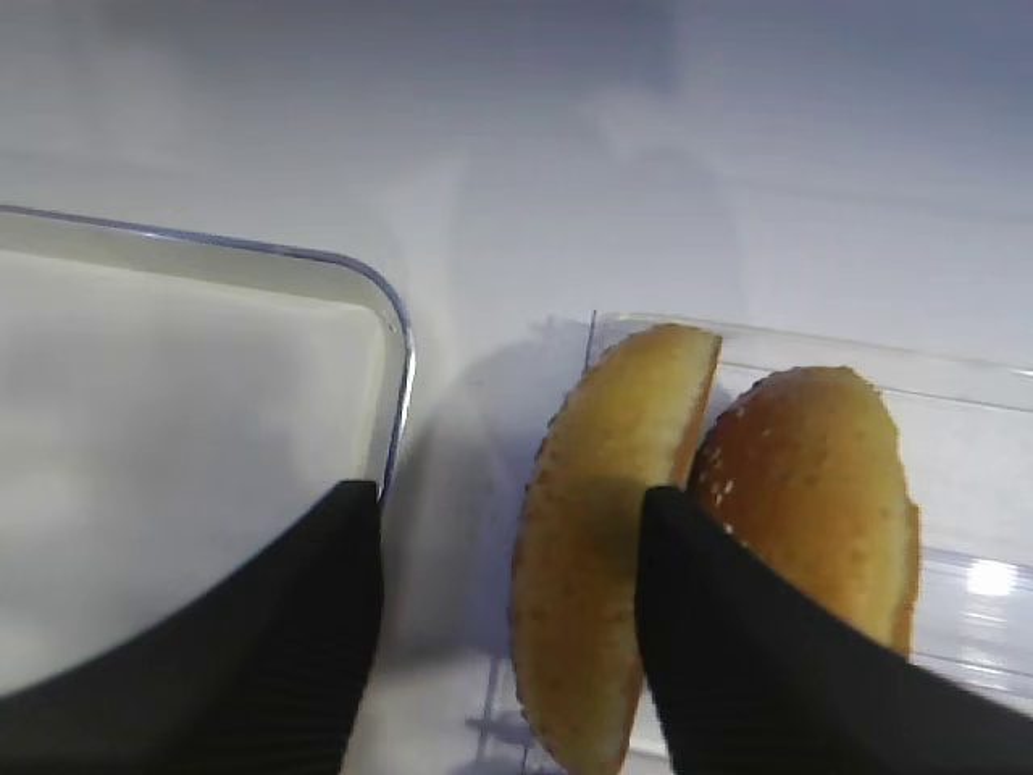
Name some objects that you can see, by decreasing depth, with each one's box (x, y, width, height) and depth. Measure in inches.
- white tray: [0, 207, 413, 487]; 10.1 in
- white tray: [481, 313, 552, 460]; 8.8 in

